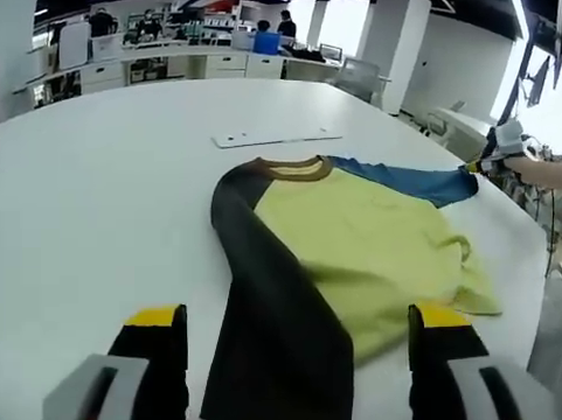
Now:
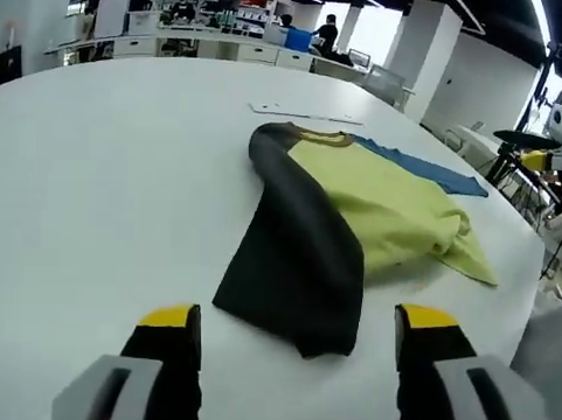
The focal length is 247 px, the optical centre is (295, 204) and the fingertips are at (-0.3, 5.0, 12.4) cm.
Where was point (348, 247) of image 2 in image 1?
[333, 332]
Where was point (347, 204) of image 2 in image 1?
[328, 277]
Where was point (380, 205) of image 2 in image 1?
[367, 273]
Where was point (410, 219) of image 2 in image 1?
[403, 287]
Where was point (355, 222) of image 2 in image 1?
[339, 300]
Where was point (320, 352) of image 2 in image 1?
out of view
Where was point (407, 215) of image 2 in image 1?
[398, 279]
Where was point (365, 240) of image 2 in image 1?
[351, 323]
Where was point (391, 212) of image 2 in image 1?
[381, 281]
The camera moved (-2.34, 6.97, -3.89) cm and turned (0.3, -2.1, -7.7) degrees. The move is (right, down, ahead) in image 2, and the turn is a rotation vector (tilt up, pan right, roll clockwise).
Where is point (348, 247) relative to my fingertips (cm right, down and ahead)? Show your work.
Same point in image 1: (333, 332)
Lens distortion: too large to triangulate
Depth by eye ≈ 20.0 cm
Right of the camera ≈ 4.5 cm
Down from the camera ≈ 3.6 cm
Offset = (right, down, depth) - fingertips = (4.5, 3.6, 20.0) - (-0.3, 5.0, 12.4) = (4.8, -1.4, 7.6) cm
Between the fingers? no
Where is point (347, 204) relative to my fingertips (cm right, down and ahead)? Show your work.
Same point in image 1: (328, 277)
Lens distortion: small
Without the rotation = (328, 277) rotated by (-0.3, 2.1, 7.7) degrees = (327, 283)
Shift in y = 283 - 204 = 79 px
Pixels from centre = 283 - 204 = 79 px
Depth = (focal length · move down - pixels from centre · move ahead) / shift = (247 · 6.97 - 79 · (-3.89)) / 79 = (1721.59 - (-307.31)) / 79 = 2028.9 / 79 = 25.7 cm
Right of the camera = (x - centre x) · depth / focal length = (347 - 295) · 25.7 / 247 = 5.4 cm
Down from the camera = (y - centre y) · depth / focal length = (204 - 204) · 25.7 / 247 = 0.0 cm
Offset = (right, down, depth) - fingertips = (5.4, 0.0, 25.7) - (-0.3, 5.0, 12.4) = (5.7, -5.0, 13.3) cm
Between the fingers? no
